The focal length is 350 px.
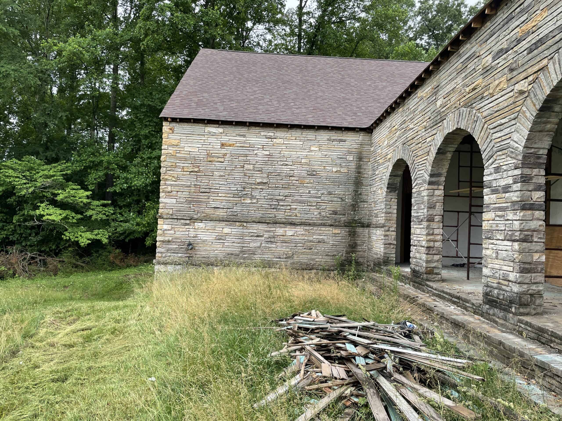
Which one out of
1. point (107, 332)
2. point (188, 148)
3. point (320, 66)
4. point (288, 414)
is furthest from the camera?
point (320, 66)

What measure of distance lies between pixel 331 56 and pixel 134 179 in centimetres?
1219

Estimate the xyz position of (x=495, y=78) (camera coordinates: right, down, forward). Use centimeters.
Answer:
(307, -189, 496)

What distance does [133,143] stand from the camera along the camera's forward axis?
1739 cm

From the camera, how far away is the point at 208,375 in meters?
3.83

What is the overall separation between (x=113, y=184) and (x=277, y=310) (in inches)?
571

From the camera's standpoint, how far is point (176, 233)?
427 inches

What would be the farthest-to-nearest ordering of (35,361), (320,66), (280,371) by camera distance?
1. (320,66)
2. (35,361)
3. (280,371)

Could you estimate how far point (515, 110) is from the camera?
4.45 m

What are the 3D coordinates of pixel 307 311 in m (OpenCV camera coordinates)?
(0.46, 1.78, 6.12)

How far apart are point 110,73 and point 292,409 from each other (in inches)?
813

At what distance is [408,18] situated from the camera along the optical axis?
28094 mm

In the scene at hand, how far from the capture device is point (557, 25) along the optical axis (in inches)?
152

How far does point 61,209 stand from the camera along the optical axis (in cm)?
1493

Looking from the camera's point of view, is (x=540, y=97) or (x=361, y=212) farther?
(x=361, y=212)

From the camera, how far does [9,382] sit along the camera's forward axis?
4.54 meters

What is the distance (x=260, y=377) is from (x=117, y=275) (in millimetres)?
11625

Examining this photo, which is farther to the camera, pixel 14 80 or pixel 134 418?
pixel 14 80

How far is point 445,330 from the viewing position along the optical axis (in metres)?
5.20

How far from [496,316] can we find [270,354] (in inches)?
123

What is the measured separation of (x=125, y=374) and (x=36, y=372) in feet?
4.72

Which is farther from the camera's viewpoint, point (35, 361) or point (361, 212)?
point (361, 212)

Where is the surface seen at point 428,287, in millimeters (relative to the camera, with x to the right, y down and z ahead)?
(2916, 1522, 6824)
